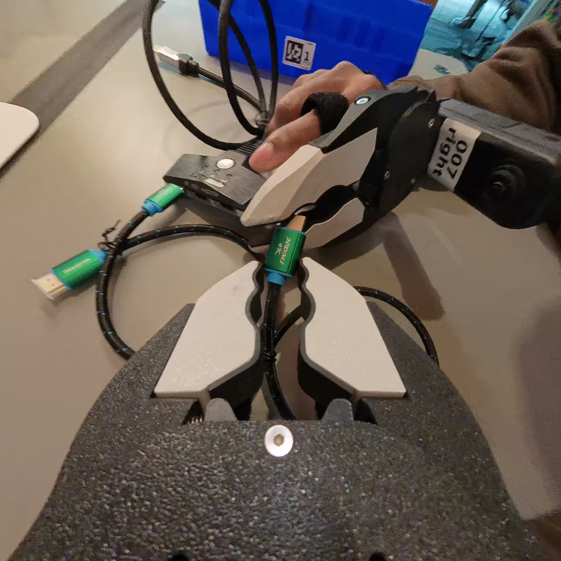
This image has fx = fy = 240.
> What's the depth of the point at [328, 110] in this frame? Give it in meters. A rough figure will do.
about 0.13 m
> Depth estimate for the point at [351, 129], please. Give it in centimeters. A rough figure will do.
about 12 cm
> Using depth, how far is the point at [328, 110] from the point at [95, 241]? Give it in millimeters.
about 191 mm
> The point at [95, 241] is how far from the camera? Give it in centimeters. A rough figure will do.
about 18 cm
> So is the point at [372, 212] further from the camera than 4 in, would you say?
yes
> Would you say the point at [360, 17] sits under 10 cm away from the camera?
no
